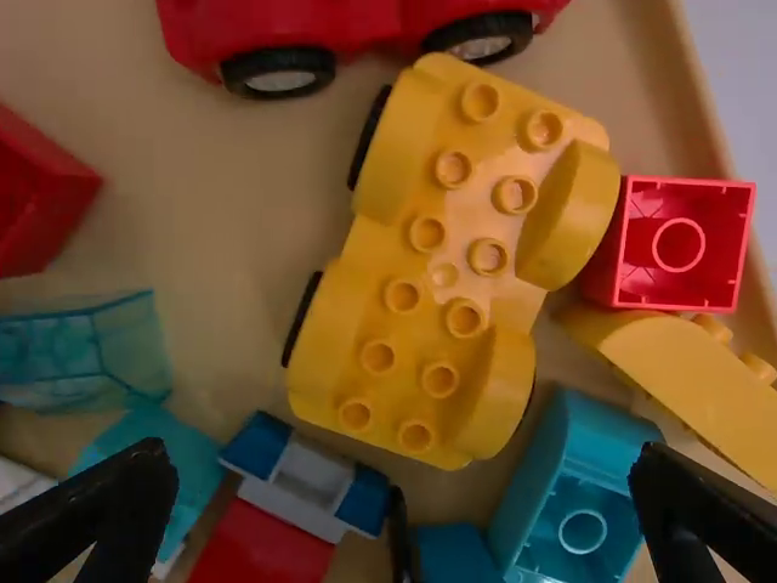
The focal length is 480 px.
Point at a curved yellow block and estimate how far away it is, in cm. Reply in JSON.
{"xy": [692, 378], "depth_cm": 11.0}
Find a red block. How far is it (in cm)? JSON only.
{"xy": [680, 249], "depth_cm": 11.9}
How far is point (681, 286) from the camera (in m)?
0.121
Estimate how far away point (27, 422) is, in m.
0.140
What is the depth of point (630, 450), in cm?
12.5
